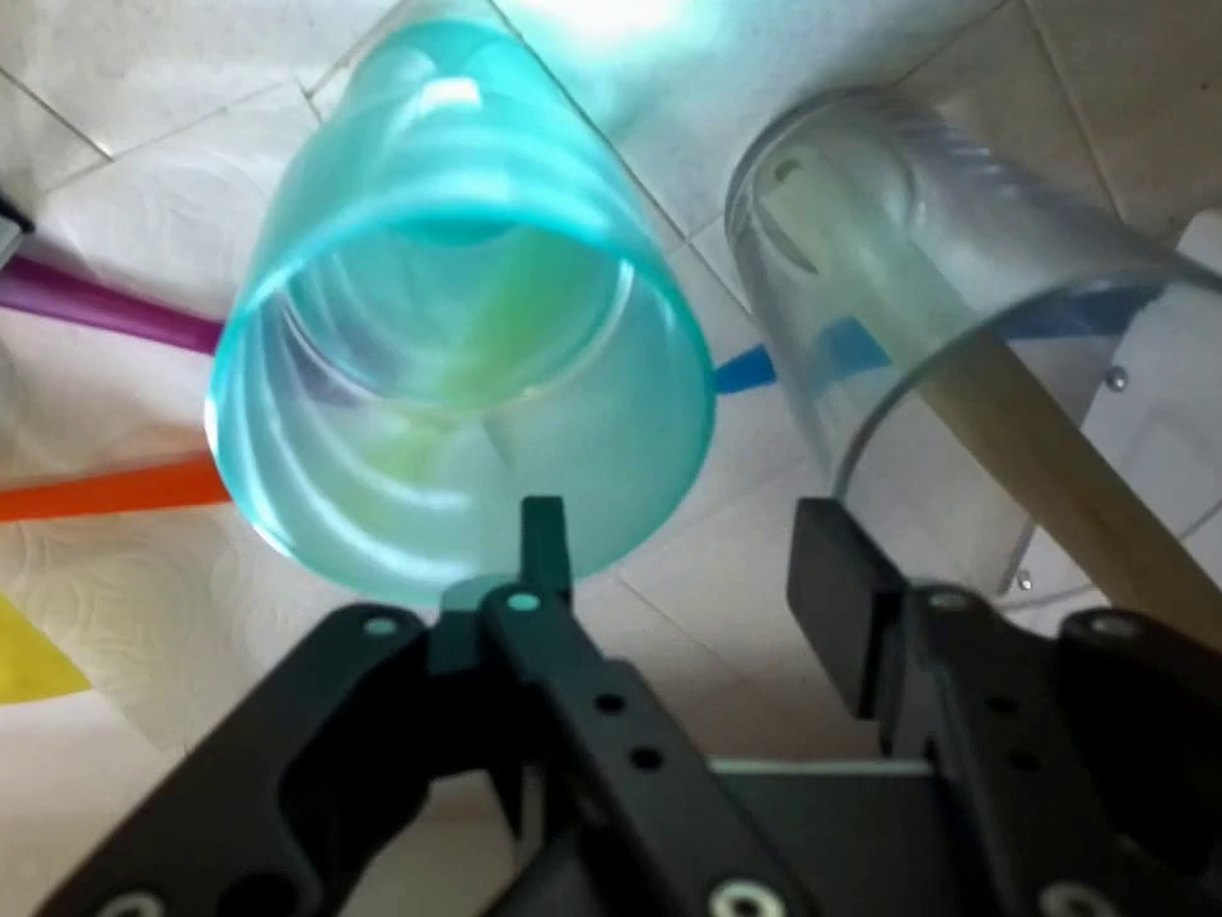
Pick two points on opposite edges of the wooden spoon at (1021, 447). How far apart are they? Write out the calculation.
Physical size: about 2.0 cm
Endpoints: (992, 475), (1062, 411)
Apparent size = sqrt((1062 - 992)^2 + (475 - 411)^2) = 95 px
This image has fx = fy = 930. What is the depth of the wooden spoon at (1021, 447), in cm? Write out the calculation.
Distance from the camera = focal length * physical size / apparent size = 930 * 2.0 / 95 = 19.6 cm
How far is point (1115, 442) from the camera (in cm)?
31.5
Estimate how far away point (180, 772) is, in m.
0.093
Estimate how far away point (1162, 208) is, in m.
0.300
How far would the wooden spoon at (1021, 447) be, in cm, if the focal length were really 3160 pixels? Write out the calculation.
Distance from the camera = focal length * physical size / apparent size = 3160 * 2.0 / 95 = 66.5 cm
